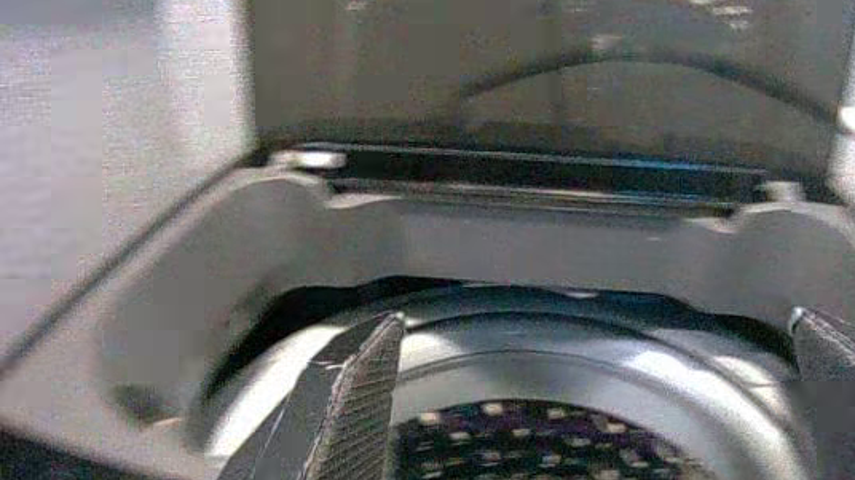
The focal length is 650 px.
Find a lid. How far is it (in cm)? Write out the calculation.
Pixel: (661, 15)
Edge pixels: (251, 23), (852, 23)
Span in pixels = 852 - 251 = 601 px
True span ≈ 41.0 cm
Distance = focal length × true span / span in pixels = 650 × 41.0 / 601 = 44.3 cm
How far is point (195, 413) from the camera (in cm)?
39.1
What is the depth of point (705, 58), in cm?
45.3
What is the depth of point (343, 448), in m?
0.081
